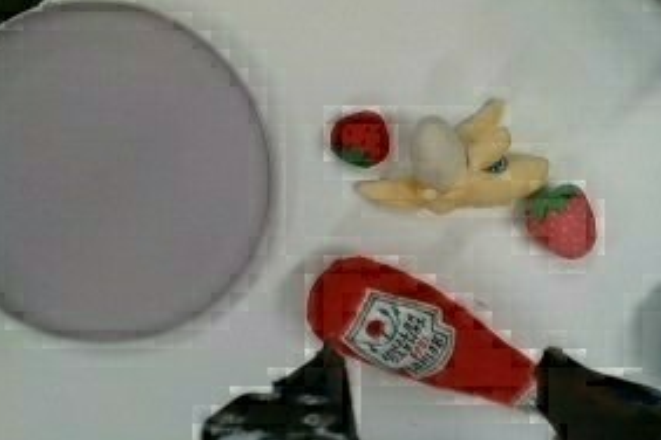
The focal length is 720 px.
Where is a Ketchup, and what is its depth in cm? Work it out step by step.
Position in the image: (420, 335)
Opposite edges: (408, 378), (442, 293)
Span in pixels = sqrt((442 - 408)^2 + (378 - 293)^2) = 92 px
Actual span: about 6.6 cm
Distance from the camera = focal length * actual span / span in pixels = 720 * 6.6 / 92 = 51.7 cm
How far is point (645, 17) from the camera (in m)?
0.558
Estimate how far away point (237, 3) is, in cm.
54.6
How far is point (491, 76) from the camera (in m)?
0.554
